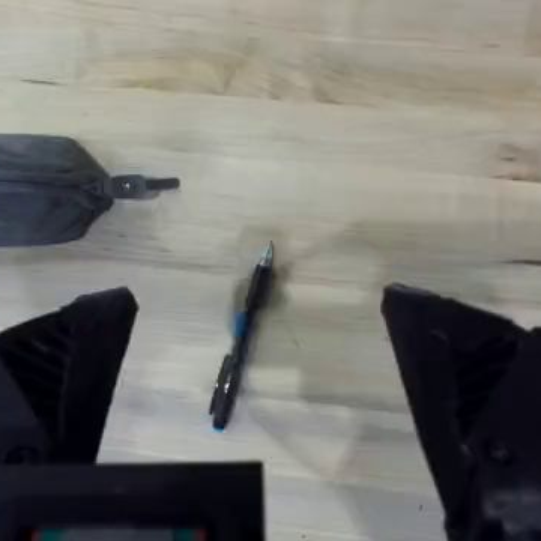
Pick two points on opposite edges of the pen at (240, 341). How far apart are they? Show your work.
Real size ≈ 14.4 cm
Edge pixels: (213, 427), (271, 244)
Size in pixels = √((271 − 213)² + (427 − 244)²) = 192 px
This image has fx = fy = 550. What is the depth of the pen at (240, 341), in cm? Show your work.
Depth = focal length × real size ÷ size in pixels = 550 × 14.4 ÷ 192 = 41.2 cm
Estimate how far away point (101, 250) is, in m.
0.43
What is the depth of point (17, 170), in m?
0.35
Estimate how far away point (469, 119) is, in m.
0.40
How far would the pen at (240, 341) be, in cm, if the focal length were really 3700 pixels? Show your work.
Depth = focal length × real size ÷ size in pixels = 3700 × 14.4 ÷ 192 = 277.5 cm
